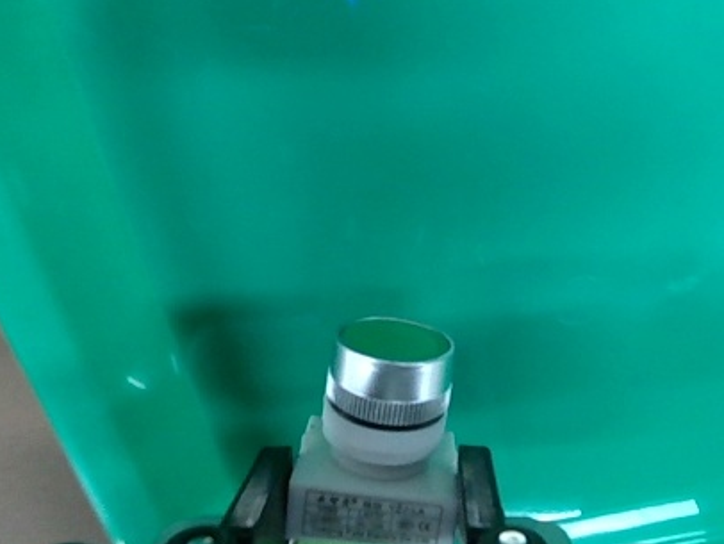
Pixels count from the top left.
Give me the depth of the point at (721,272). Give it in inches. About 7.5 in from the camera.
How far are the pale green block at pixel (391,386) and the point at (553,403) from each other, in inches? Looks like 3.6 in.
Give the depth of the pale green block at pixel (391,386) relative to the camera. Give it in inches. Its depth is about 5.5 in.
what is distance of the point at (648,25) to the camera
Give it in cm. The depth is 15.8 cm.
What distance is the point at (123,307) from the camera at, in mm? Somewhere near 176 mm.
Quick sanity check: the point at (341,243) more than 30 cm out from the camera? no
